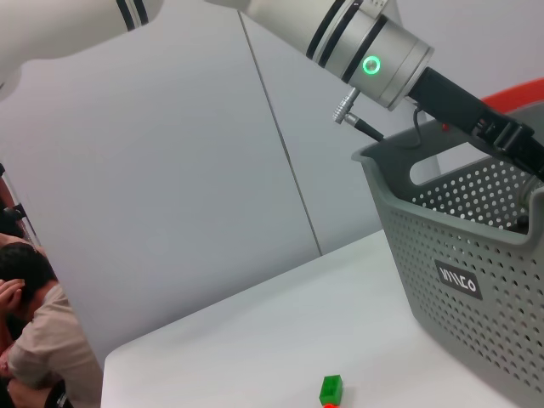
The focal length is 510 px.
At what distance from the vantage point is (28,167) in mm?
756

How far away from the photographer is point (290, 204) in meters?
0.872

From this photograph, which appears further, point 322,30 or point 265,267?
point 265,267

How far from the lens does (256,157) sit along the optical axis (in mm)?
843

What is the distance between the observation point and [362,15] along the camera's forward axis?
0.399m

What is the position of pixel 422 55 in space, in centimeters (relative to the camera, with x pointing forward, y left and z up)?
(40.8, -11.4, 11.9)

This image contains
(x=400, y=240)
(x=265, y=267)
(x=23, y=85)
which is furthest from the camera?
(x=265, y=267)

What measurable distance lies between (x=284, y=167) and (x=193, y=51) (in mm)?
232

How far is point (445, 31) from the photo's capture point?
0.761m

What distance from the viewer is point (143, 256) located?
817mm

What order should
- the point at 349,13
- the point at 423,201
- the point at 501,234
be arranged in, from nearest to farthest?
1. the point at 501,234
2. the point at 349,13
3. the point at 423,201

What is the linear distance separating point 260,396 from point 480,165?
0.353 metres

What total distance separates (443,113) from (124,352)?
57.5 cm

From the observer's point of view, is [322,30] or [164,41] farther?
[164,41]

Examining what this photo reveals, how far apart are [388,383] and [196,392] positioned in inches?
8.80

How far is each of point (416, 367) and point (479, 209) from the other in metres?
0.208

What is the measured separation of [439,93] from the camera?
0.426 m

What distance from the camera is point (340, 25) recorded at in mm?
399

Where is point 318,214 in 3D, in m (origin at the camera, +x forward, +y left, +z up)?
(0.888, -0.071, -0.014)

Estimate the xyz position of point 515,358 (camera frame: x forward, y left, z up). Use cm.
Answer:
(36.7, -16.8, -10.7)

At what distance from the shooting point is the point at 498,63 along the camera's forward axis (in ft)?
2.264

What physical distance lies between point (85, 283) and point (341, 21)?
59.0cm

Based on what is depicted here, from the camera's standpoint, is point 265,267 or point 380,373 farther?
point 265,267
